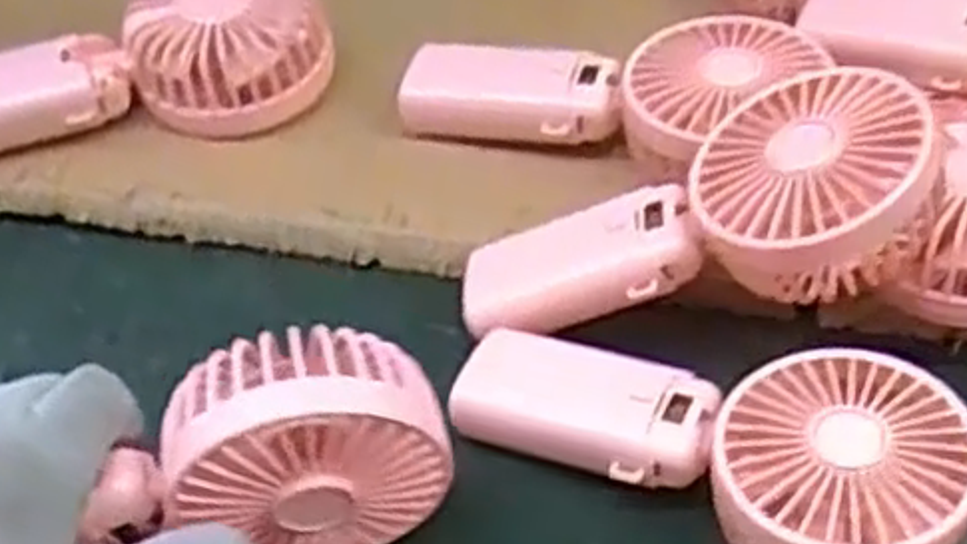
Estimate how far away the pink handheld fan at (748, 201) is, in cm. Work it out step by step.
Opposite edges: (469, 256), (935, 204)
Physical size ≈ 17.7 cm
Apparent size = sqrt((935 - 469)^2 + (256 - 204)^2) = 469 px
Focal length ≈ 1260 px
Depth = focal length * physical size / apparent size = 1260 * 17.7 / 469 = 47.6 cm
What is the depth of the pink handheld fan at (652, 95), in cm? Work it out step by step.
Opposite edges: (398, 108), (833, 64)
Physical size ≈ 19.0 cm
Apparent size = sqrt((833 - 398)^2 + (108 - 64)^2) = 437 px
Depth = focal length * physical size / apparent size = 1260 * 19.0 / 437 = 54.8 cm
